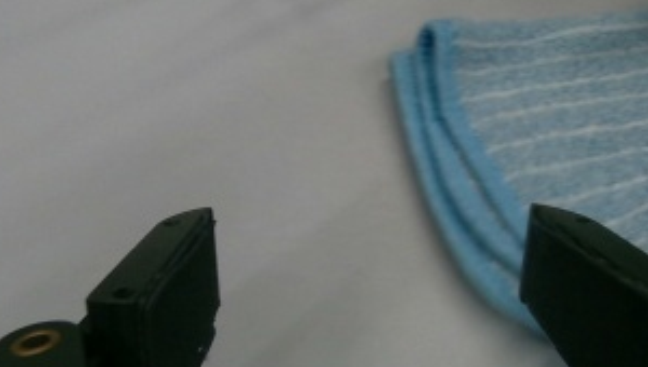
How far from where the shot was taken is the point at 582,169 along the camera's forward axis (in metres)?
0.210

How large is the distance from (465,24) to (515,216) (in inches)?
4.23

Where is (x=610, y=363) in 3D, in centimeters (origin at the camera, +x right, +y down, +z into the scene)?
(4.6, 2.9, 7.4)

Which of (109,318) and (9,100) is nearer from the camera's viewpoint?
(109,318)

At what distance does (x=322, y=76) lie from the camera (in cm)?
22.6

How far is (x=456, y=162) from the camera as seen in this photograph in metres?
0.199

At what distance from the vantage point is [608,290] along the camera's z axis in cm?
7.5

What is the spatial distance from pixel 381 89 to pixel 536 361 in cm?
13.4

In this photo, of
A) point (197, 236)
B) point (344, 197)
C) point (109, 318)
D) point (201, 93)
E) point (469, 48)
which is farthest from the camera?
point (469, 48)

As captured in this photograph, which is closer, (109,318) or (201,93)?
(109,318)

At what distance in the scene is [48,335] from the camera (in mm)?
66

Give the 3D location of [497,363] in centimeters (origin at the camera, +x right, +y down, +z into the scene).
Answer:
(6.0, 6.3, 15.9)

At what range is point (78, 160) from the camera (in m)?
0.188

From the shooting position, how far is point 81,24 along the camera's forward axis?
9.02 inches

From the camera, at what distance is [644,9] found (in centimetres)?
27.8

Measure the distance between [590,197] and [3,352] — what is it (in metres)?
0.213

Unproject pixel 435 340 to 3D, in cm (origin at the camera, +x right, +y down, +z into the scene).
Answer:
(3.9, 5.5, 16.2)

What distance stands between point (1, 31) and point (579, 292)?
0.258 m

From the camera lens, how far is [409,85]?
22.0cm

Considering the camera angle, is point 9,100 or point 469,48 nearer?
point 9,100

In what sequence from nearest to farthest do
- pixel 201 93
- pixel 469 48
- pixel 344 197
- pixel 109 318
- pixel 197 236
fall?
pixel 109 318
pixel 197 236
pixel 344 197
pixel 201 93
pixel 469 48

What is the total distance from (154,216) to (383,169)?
0.094 m

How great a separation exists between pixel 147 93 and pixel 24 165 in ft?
0.188
